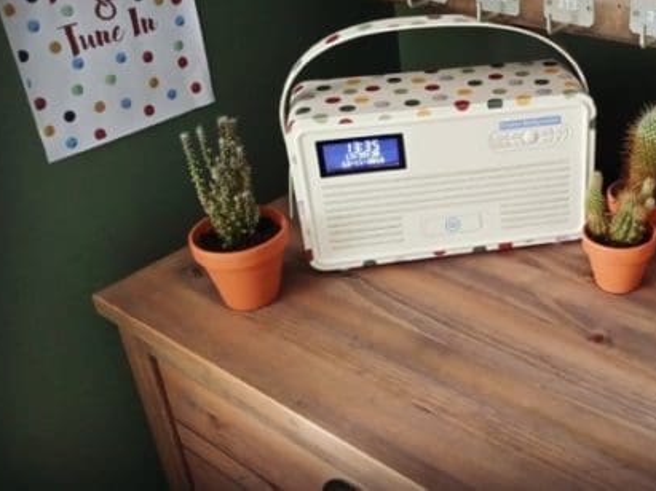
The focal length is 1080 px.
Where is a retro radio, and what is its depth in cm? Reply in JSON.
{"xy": [436, 153], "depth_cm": 89.0}
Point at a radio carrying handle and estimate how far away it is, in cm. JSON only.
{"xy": [399, 27], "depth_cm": 89.2}
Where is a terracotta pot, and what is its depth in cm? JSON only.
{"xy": [245, 265], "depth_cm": 85.4}
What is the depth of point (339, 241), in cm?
91.8
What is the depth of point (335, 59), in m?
1.133
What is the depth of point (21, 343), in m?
0.904
